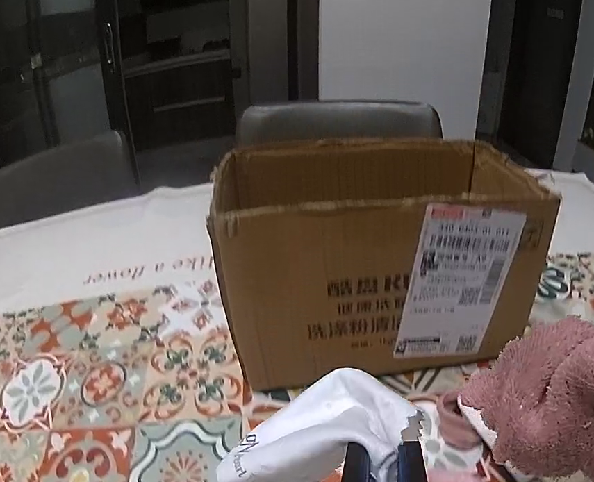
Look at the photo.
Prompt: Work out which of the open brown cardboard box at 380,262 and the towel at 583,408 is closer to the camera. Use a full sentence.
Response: Comparing the open brown cardboard box at 380,262 with the towel at 583,408, the nearer to the camera is the towel.

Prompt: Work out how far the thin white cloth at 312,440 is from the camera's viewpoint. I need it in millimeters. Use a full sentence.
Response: From the viewpoint of this photo, the thin white cloth at 312,440 is 123 mm away.

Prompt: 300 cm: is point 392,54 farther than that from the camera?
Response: No

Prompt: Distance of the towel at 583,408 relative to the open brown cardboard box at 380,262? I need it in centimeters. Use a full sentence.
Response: The straight-line distance between the open brown cardboard box at 380,262 and the towel at 583,408 is 16.1 cm.

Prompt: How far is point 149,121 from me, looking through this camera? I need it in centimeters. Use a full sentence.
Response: In this image, the depth of point 149,121 is roughly 332.6 cm.

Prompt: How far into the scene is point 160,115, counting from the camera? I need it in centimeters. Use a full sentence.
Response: The estimated depth of point 160,115 from the camera is 330.7 cm.

